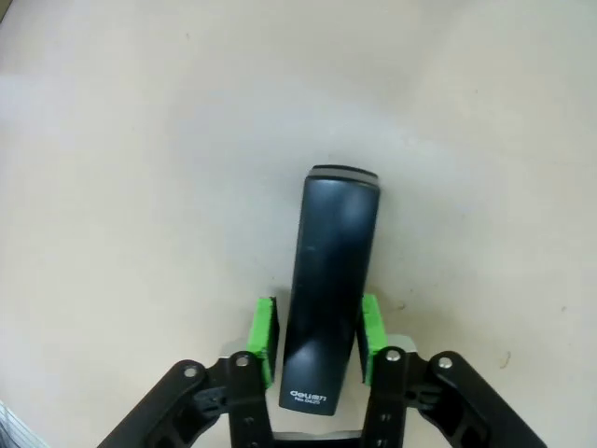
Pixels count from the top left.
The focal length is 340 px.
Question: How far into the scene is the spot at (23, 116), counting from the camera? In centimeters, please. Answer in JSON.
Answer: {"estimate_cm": 19.4}

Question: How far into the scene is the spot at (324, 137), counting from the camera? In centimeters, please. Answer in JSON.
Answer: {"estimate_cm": 16.6}

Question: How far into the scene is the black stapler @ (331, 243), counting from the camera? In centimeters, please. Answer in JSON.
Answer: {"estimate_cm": 11.7}

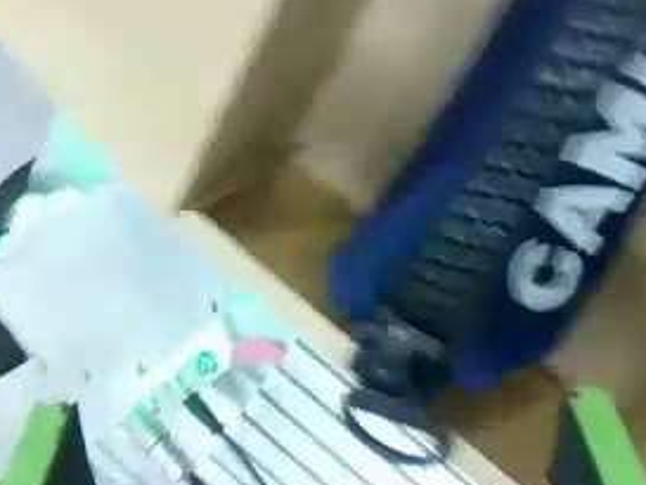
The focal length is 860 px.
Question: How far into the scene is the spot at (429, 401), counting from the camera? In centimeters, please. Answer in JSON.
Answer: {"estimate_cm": 26.6}

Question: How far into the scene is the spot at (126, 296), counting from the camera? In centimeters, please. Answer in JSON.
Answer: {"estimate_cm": 52.1}

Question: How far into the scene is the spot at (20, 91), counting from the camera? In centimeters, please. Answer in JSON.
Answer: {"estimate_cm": 166.0}

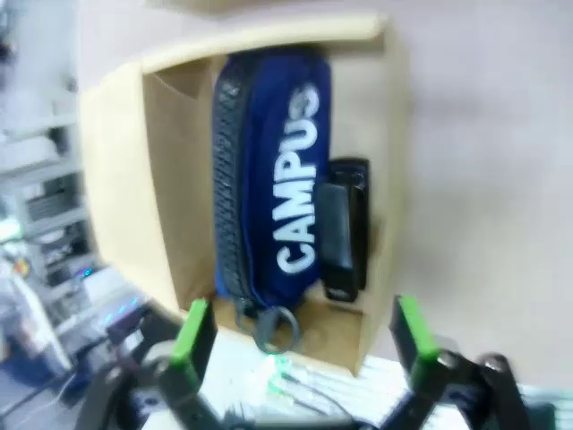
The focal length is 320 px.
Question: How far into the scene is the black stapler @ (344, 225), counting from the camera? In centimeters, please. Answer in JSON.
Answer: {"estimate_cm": 22.7}

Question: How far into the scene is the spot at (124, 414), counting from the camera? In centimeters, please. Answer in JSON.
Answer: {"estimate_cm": 7.9}

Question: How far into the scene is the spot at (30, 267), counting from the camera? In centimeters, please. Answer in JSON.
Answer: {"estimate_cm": 140.3}

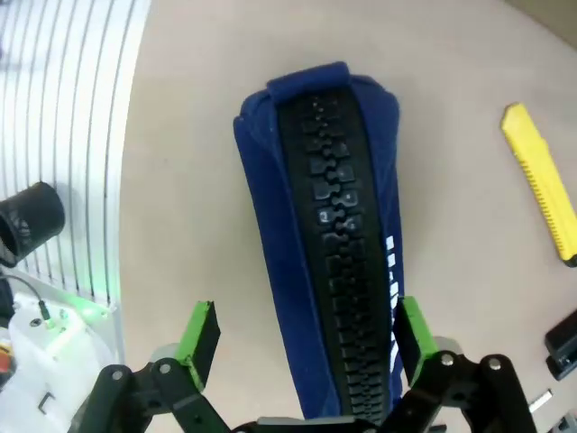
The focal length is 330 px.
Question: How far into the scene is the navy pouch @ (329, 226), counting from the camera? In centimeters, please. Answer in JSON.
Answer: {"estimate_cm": 10.8}

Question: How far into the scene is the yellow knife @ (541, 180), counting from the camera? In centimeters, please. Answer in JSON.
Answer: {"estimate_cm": 16.6}

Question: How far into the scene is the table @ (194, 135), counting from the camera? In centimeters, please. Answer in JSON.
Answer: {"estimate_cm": 18.4}

